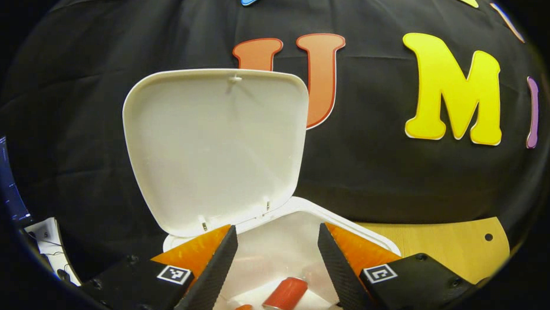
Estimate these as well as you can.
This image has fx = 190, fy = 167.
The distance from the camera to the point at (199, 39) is 0.489 metres.
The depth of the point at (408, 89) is 0.328 metres.
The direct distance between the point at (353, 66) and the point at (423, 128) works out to 0.238 metres.
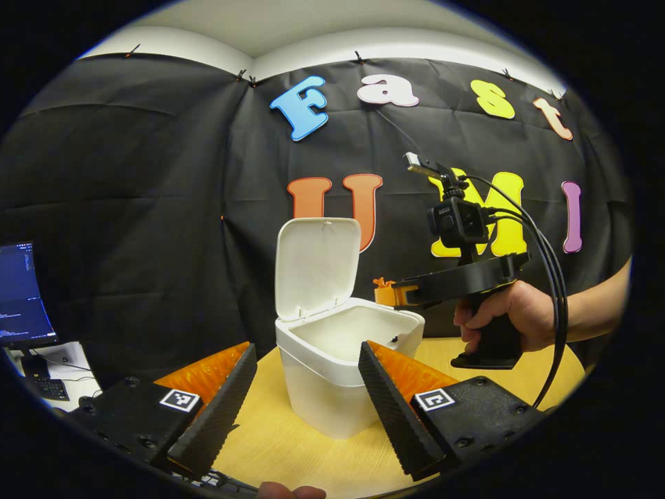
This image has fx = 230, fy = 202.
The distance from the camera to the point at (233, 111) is 0.732 metres.
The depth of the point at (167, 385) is 0.064 metres.
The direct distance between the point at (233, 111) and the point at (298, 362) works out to 1.070 metres.
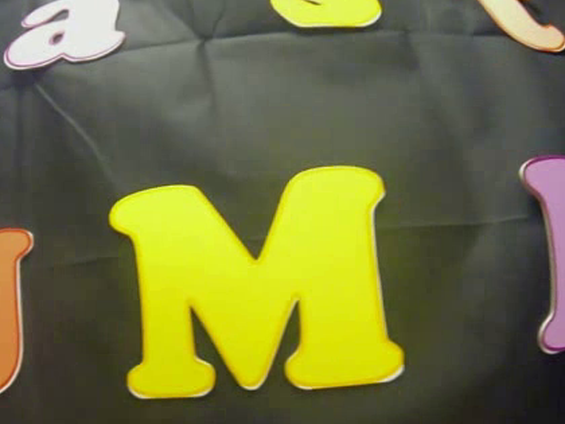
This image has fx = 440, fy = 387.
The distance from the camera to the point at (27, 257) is 0.546 metres.
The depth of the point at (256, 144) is 0.610 metres.
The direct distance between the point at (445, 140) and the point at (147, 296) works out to 0.505 metres.
